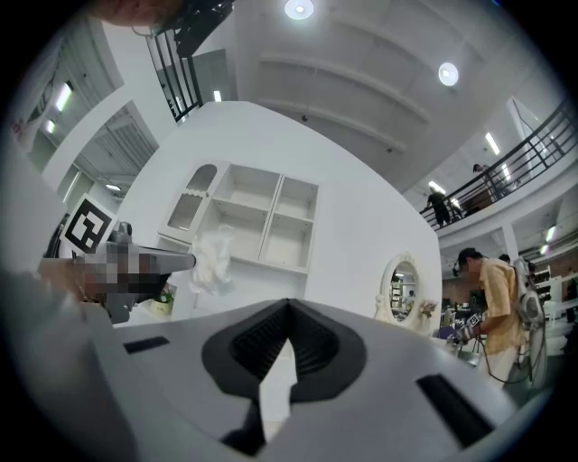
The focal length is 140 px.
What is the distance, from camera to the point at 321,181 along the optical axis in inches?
49.23

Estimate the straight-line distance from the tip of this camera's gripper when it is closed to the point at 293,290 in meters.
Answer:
0.889

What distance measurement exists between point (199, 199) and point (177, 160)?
2.772 ft

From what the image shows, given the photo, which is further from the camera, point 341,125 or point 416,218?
point 341,125

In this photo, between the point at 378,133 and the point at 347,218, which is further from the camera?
the point at 378,133

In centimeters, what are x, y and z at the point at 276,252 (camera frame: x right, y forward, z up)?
(-10.3, 98.0, -14.8)

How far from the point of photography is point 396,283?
3.423ft

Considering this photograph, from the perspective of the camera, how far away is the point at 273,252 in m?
0.975

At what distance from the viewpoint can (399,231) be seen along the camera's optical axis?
1.247 meters

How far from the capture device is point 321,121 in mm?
3791

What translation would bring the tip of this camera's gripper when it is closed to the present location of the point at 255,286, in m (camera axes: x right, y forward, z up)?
(-0.240, 0.778, -0.324)

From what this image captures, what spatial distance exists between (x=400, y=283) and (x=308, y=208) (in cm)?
114.4

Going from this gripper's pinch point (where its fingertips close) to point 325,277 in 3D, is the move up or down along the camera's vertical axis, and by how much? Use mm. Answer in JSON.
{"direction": "down", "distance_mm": 286}

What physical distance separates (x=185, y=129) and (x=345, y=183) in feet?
6.885

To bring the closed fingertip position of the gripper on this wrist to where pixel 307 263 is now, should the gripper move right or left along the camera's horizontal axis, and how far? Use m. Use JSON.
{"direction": "right", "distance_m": 0.099}

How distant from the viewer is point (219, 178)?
0.834 m

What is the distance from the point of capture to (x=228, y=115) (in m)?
1.443

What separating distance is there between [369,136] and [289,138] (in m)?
4.319

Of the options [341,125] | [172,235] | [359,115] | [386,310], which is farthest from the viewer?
[341,125]

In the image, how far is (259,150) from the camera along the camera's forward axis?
1.254 meters

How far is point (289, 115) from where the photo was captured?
3522mm

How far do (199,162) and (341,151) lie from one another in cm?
156.6

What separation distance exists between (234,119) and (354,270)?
2.220m

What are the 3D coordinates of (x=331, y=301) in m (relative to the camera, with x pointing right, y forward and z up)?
(0.301, 0.916, -0.516)

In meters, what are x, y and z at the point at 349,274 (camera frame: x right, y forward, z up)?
(0.459, 1.002, -0.340)

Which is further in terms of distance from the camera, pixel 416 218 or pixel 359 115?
pixel 359 115

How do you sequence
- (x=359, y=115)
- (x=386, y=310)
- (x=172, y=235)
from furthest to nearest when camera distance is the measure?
(x=359, y=115), (x=386, y=310), (x=172, y=235)
